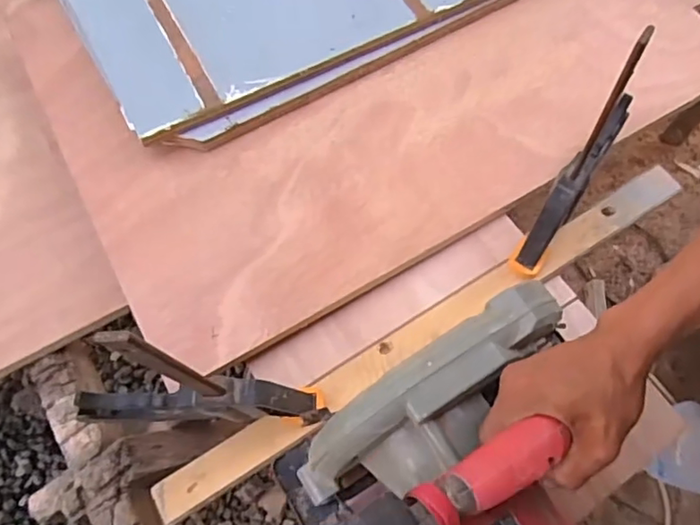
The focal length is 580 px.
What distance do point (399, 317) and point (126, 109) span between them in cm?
35.2

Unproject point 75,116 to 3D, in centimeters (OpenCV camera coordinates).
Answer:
(-30.2, -16.2, 67.2)

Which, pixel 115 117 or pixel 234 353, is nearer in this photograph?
pixel 234 353

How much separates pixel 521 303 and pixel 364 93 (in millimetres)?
338

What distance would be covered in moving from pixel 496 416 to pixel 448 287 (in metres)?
0.22

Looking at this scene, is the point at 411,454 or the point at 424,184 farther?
the point at 424,184

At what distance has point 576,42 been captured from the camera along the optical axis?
67.7cm

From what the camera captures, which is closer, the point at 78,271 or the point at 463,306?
the point at 463,306

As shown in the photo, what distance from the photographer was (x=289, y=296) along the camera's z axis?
1.862ft

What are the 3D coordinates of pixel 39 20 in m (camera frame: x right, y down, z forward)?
(-0.357, -0.282, 0.704)

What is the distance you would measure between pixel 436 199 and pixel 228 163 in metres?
0.23

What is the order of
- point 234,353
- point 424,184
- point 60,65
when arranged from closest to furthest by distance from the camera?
point 234,353 < point 424,184 < point 60,65

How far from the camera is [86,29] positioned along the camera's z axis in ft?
2.24

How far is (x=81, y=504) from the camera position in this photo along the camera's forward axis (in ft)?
1.89

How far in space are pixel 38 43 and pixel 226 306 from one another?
401 millimetres

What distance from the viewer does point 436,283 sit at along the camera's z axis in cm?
58.4

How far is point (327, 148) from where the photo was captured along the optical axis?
2.098 feet

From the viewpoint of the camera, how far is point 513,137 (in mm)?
637

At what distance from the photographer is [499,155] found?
2.062 feet

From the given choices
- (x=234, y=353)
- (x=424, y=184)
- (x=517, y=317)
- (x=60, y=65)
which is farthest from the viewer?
(x=60, y=65)

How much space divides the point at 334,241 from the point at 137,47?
31.2 centimetres

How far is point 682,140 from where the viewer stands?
1.31m

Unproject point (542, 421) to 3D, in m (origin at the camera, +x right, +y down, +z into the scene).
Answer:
(0.122, 0.101, 0.358)
